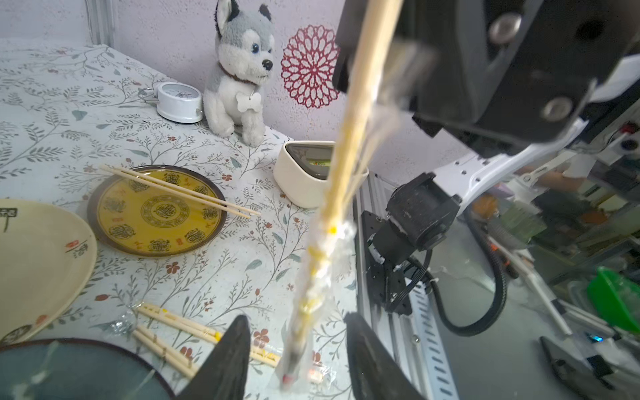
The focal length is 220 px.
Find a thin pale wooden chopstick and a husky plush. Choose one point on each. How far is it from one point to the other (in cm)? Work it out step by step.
Thin pale wooden chopstick: at (123, 170), depth ≈ 31.2 cm
Husky plush: at (241, 71), depth ≈ 42.2 cm
Gap across the image ≈ 22.9 cm
Depth gap = 42.2 − 31.2 = 11.0 cm
Total distance = √(gap across the image² + depth gap²) = √(22.9² + 11.0²) = 25.4 cm
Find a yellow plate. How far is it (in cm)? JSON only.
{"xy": [145, 221], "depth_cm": 28.0}
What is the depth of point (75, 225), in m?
0.230
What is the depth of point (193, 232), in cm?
29.4
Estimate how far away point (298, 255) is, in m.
0.337
